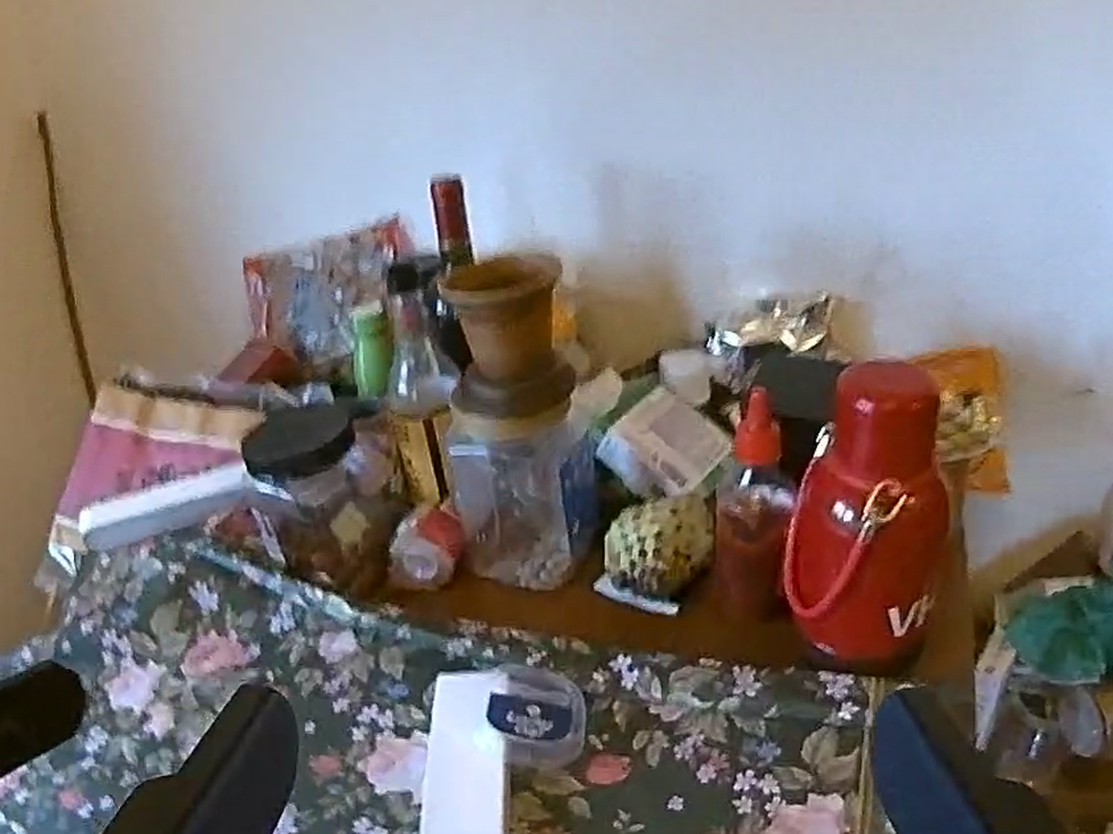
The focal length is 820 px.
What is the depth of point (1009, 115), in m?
0.58
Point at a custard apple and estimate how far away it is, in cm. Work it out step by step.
Position in the image: (655, 545)
Edge pixels: (651, 502), (669, 597)
Apparent size = sqrt((669 - 651)^2 + (597 - 502)^2) = 97 px
Actual size ≈ 7.0 cm
Depth = focal length * actual size / apparent size = 820 * 7.0 / 97 = 59.2 cm
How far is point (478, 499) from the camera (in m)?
0.61
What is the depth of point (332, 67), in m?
0.75
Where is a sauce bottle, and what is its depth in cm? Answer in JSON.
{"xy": [758, 503], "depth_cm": 53.6}
